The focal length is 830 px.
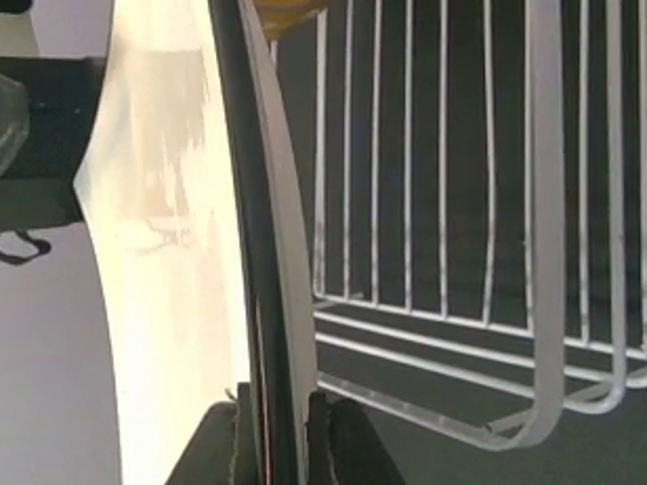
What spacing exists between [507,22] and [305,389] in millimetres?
354

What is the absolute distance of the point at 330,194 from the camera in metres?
0.557

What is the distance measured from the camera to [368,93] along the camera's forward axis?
516 mm

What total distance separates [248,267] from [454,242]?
0.362m

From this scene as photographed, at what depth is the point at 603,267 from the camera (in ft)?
1.184

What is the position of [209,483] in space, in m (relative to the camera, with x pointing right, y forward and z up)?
(-0.010, 0.072, -0.020)

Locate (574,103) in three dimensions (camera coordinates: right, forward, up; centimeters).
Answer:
(11.2, 37.4, 6.3)

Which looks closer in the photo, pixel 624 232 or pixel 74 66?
pixel 74 66

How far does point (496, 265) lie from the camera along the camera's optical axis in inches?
16.41

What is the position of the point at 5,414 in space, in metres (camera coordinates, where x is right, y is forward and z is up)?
(-0.330, 0.849, -0.178)

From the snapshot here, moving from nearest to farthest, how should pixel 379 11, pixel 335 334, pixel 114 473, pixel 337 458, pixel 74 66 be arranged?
1. pixel 337 458
2. pixel 74 66
3. pixel 379 11
4. pixel 335 334
5. pixel 114 473

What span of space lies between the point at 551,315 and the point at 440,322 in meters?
0.222

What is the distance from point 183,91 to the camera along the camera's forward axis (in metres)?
0.152

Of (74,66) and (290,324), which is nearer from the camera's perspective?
(290,324)

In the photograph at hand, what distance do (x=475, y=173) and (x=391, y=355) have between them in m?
0.113

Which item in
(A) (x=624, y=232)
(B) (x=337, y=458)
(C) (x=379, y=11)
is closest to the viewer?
(B) (x=337, y=458)

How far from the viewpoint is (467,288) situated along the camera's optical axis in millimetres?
436

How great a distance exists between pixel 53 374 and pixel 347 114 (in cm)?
51.2

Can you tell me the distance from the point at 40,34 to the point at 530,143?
639 millimetres

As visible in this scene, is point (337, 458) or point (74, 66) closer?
point (337, 458)

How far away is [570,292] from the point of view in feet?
1.242

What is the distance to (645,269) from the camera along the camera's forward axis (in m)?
0.343

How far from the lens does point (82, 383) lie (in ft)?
2.915
